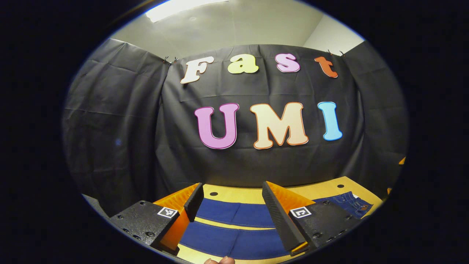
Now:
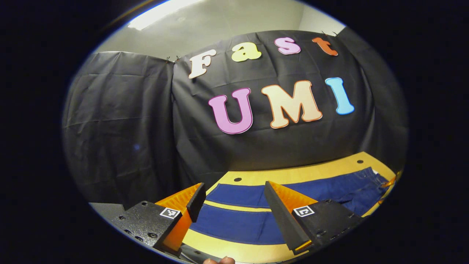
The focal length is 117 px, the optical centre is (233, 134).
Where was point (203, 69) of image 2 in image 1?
[197, 76]
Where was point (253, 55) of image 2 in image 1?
[250, 68]
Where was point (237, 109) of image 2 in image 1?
[222, 123]
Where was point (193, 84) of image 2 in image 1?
[183, 90]
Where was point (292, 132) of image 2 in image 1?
[275, 154]
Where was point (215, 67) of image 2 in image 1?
[209, 75]
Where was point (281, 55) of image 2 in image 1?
[279, 72]
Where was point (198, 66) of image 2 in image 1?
[192, 71]
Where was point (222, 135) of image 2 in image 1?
[203, 148]
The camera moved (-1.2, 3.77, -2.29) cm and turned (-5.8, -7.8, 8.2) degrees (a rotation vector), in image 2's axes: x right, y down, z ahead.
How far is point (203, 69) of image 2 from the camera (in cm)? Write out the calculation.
Same point in image 1: (197, 76)
Lens distortion: too large to triangulate
Depth by eye ≈ 76.1 cm
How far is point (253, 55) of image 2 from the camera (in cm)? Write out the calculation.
Same point in image 1: (250, 68)
Lens distortion: too large to triangulate
Depth by eye ≈ 60.3 cm
